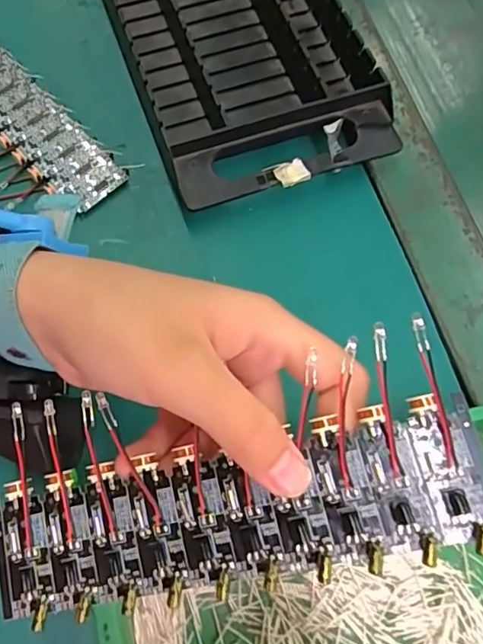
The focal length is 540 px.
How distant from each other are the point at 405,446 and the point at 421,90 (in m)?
0.275

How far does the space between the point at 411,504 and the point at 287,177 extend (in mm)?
184

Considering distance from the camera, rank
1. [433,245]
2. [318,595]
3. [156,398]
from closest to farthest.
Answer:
[156,398], [318,595], [433,245]

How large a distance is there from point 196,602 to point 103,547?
8.8cm

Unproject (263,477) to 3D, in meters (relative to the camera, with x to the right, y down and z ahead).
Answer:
(0.006, 0.045, 0.172)

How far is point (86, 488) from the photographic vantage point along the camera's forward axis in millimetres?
193

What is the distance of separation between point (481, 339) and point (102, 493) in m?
0.223

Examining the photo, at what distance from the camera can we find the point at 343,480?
0.187 m

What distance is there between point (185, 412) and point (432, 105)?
0.998 feet

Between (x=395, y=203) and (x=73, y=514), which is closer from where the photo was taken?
(x=73, y=514)

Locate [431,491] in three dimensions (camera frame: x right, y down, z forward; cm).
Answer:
(5.6, 5.0, 18.5)

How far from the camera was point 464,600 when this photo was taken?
0.278 metres

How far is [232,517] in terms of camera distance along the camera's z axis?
0.619ft

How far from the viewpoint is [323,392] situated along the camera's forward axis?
0.196 metres

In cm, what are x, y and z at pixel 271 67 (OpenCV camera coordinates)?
(2.0, -16.7, 34.4)

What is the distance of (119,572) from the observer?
188mm

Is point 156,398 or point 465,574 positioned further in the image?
point 465,574

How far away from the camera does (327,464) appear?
7.40 inches

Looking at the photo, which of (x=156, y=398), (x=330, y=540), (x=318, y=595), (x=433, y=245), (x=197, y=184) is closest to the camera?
(x=156, y=398)

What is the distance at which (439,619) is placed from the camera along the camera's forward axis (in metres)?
0.273

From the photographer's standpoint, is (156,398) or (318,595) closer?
(156,398)

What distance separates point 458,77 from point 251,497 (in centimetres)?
33.2

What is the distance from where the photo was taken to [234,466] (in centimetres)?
19.0
